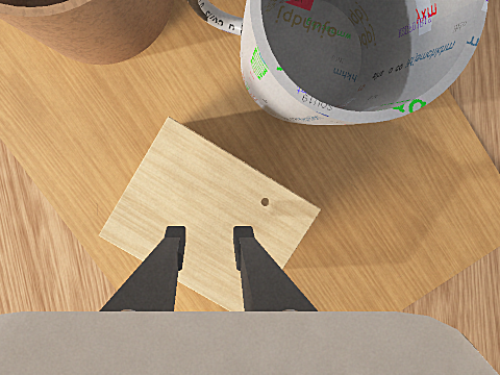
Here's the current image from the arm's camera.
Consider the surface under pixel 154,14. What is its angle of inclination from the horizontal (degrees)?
90
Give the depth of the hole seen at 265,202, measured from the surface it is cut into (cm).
0.3
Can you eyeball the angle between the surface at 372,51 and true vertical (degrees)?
4
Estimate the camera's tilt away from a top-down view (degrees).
9
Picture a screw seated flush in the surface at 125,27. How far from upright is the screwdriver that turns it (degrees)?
90
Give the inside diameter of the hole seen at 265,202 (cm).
0.4
